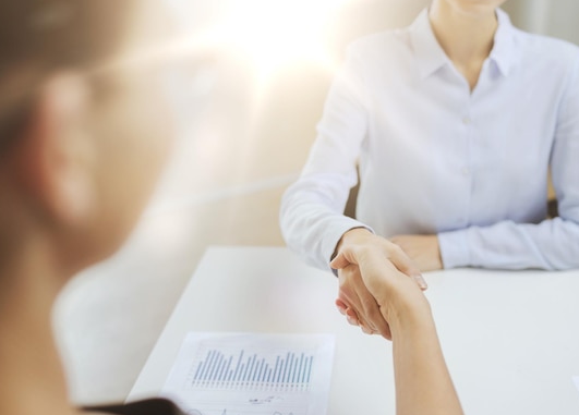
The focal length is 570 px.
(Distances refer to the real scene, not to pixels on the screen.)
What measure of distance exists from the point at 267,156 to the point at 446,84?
0.93 ft

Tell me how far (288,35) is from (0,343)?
59 centimetres

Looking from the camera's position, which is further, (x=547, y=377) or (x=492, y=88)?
(x=492, y=88)

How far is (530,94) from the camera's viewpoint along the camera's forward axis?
0.83 metres

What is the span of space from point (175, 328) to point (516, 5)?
2.23 feet

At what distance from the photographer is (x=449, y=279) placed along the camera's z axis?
764mm

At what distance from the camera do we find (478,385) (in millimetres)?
590

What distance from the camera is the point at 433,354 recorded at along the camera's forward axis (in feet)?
1.40

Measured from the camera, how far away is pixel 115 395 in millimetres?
420

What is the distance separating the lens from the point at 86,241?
204 millimetres

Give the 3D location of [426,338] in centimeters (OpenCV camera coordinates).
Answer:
(11, 10, 45)

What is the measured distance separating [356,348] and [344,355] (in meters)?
0.02

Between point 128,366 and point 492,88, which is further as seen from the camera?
point 492,88

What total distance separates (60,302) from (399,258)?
1.42 ft

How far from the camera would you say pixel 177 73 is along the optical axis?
0.26m

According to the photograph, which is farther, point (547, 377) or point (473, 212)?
point (473, 212)

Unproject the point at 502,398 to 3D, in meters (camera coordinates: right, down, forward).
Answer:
(0.22, 0.19, 0.57)

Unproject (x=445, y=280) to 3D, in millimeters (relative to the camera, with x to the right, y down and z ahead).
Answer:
(208, 98, 761)

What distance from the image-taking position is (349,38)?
849 millimetres

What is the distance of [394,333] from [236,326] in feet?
0.94

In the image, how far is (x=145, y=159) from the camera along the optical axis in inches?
8.2

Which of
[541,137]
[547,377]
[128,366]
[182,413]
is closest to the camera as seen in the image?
[182,413]

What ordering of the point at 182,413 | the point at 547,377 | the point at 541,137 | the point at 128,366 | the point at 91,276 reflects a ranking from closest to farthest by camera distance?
1. the point at 91,276
2. the point at 182,413
3. the point at 547,377
4. the point at 128,366
5. the point at 541,137
